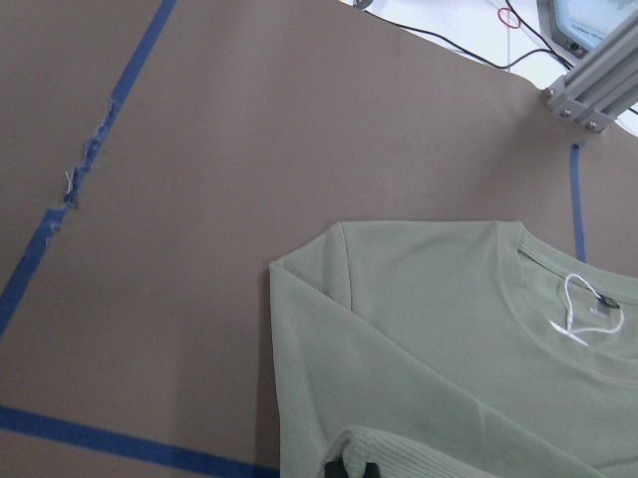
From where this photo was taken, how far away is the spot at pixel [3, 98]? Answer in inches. 11.7 inches
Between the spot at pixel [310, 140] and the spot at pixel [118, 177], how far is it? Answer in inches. 5.6 inches
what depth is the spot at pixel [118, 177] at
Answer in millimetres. 300 millimetres
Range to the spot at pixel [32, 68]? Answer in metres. 0.311 metres
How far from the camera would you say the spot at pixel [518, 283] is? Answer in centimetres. 37.1 centimetres
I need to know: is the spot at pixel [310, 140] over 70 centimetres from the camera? no
